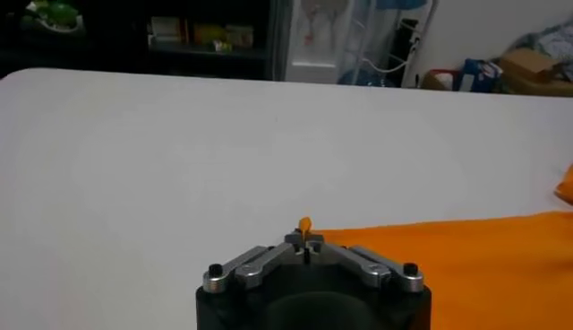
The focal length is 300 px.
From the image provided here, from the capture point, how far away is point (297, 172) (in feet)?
0.96

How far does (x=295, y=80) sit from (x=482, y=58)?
5.000ft

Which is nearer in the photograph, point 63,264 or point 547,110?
point 63,264

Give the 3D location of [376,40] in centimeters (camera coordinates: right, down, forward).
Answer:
(56.1, -81.4, 188.2)

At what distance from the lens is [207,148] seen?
12.04 inches

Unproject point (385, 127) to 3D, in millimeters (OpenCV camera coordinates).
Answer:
(127, -53, 388)

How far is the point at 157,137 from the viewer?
309 mm

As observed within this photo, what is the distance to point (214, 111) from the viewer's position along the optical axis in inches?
14.35

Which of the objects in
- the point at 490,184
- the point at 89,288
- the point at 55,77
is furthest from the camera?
the point at 55,77

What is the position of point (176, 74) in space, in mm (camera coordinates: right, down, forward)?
(-649, -534, 1688)

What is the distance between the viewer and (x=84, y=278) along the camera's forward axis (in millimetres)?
185

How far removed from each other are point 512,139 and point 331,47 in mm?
1232

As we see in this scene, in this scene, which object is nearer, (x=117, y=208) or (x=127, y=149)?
(x=117, y=208)

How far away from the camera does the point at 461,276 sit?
21.8cm

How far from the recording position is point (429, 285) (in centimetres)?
21.0

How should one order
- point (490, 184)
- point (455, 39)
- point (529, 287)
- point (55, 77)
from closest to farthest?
point (529, 287)
point (490, 184)
point (55, 77)
point (455, 39)

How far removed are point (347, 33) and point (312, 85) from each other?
3.802 ft

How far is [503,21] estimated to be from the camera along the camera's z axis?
6.461 feet

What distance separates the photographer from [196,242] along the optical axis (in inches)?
8.52

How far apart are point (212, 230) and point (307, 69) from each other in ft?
4.63

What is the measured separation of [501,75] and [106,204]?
245.3 centimetres

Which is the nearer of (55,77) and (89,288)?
(89,288)

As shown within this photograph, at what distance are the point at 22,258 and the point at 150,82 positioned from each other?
0.908 ft
